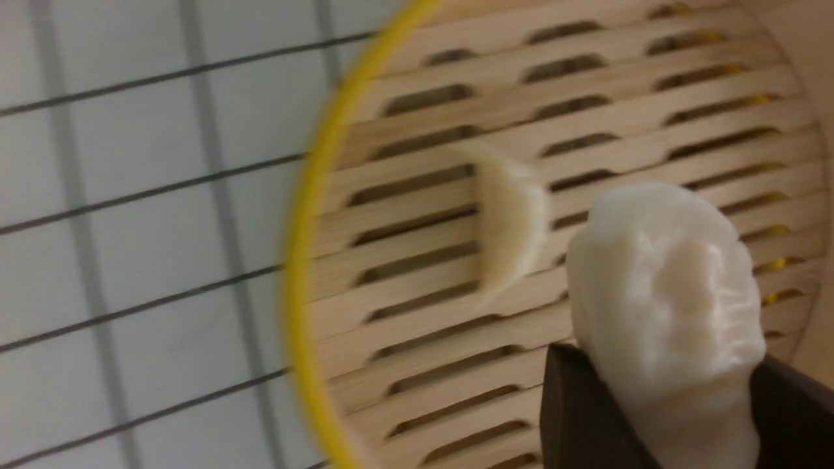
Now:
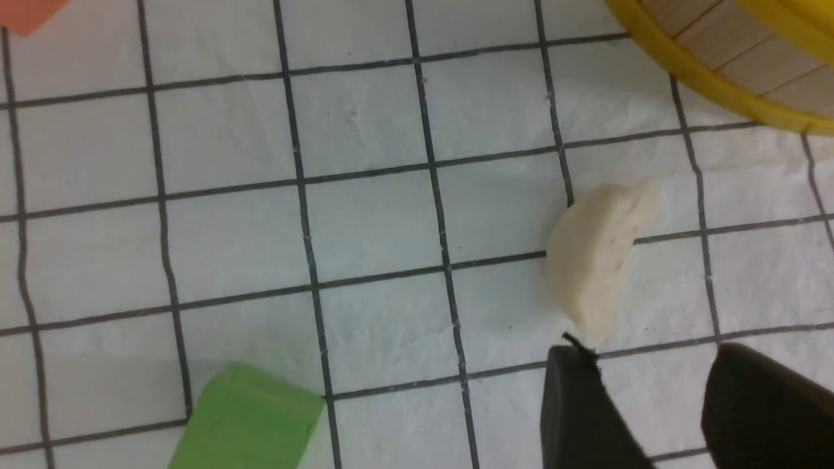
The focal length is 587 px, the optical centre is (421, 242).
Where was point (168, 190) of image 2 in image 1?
out of view
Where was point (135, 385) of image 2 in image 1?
out of view
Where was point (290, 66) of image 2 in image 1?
out of view
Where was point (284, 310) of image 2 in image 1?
out of view
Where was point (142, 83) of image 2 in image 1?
out of view
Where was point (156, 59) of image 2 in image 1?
out of view
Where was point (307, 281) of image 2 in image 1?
out of view
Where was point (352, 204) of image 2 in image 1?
out of view
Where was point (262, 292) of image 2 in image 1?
out of view
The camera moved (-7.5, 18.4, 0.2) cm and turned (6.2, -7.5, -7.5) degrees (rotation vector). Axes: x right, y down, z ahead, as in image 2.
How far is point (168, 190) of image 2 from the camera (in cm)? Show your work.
Match in image 1: out of view, so can't triangulate
Depth ≈ 21.1 cm
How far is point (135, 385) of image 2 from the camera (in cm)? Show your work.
Match in image 1: out of view, so can't triangulate
Depth ≈ 20.4 cm
